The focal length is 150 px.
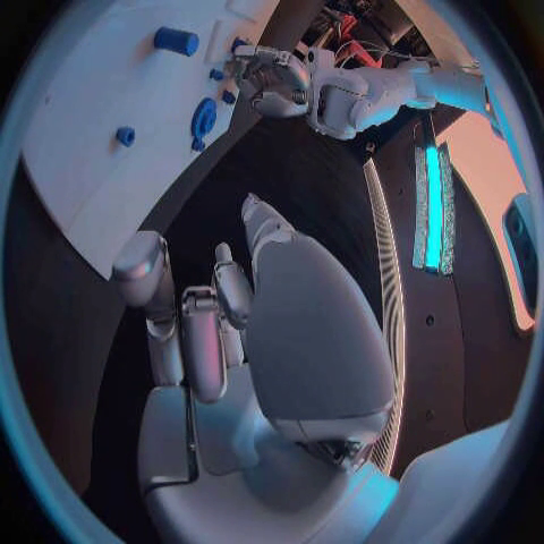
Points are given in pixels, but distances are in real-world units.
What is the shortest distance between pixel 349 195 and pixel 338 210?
0.478 meters

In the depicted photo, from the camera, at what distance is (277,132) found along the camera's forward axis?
1262mm

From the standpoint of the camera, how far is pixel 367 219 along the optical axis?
66.38 inches

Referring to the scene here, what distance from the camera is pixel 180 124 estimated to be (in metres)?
0.160

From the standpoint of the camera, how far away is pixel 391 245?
1.472m

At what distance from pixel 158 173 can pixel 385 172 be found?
116.26 inches

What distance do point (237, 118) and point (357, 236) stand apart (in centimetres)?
143.1

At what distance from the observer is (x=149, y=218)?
22.1 cm

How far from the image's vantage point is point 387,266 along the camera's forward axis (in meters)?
1.438

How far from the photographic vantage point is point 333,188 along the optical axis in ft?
4.683

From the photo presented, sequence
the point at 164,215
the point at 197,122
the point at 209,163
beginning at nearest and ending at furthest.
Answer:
the point at 197,122 < the point at 164,215 < the point at 209,163

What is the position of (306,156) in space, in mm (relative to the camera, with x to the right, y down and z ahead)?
(395, -938, 1361)

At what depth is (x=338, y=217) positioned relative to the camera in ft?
4.258

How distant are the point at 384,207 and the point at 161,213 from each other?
246.1 cm

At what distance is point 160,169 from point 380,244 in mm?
2144

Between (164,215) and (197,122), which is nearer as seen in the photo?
(197,122)

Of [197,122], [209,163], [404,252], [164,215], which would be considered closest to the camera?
[197,122]

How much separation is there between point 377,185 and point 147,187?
113.39 inches

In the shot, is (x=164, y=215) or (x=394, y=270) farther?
(x=394, y=270)

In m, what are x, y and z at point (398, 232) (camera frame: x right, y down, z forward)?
(1.576, -0.386, 1.433)

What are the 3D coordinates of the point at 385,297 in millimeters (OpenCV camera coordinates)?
(1247, 208, 1332)

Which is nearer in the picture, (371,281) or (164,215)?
(164,215)

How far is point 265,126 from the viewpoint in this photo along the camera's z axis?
1208 millimetres
